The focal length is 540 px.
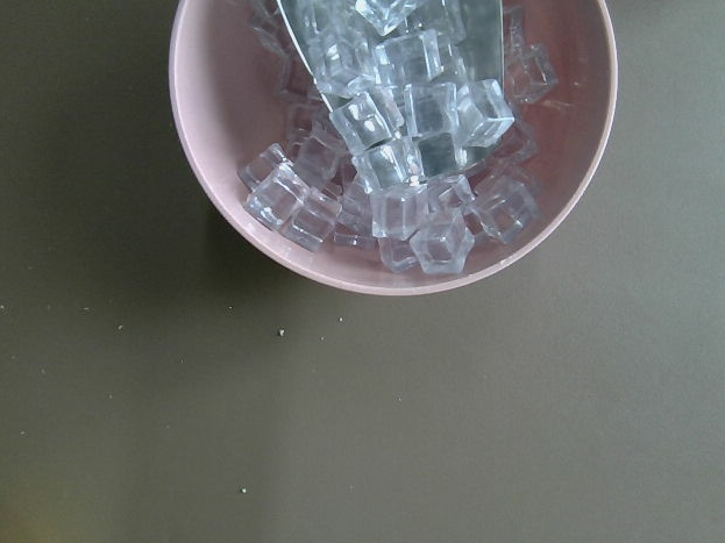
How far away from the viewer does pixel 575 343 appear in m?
0.33

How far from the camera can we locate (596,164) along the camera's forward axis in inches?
9.26

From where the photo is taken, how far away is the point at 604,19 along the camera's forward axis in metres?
0.24

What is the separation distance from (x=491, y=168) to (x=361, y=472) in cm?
19.8

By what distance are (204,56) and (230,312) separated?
5.86 inches

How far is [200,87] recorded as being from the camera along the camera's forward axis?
0.829ft

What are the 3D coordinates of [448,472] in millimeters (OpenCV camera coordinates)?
(53, 124, 333)

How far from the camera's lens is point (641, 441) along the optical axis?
33.5cm

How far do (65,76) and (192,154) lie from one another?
6.33 inches

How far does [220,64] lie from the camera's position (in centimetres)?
26.9

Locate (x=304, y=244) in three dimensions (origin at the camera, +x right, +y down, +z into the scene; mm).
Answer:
(-29, -14, 271)

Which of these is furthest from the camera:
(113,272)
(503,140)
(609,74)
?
(113,272)

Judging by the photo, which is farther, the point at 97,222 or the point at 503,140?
the point at 97,222

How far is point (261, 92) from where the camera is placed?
0.30 m

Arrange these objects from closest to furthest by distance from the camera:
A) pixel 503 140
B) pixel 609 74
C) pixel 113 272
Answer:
pixel 609 74
pixel 503 140
pixel 113 272

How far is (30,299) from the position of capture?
33.0cm

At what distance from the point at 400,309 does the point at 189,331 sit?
131mm

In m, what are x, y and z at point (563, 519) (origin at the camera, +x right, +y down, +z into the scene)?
(0.125, 0.154, 0.334)

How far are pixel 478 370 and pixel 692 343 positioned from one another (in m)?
0.14

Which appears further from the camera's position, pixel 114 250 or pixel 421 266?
pixel 114 250

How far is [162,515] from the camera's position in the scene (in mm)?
331

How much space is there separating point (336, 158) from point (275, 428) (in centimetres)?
16.9

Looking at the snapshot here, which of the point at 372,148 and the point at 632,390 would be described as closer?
the point at 372,148
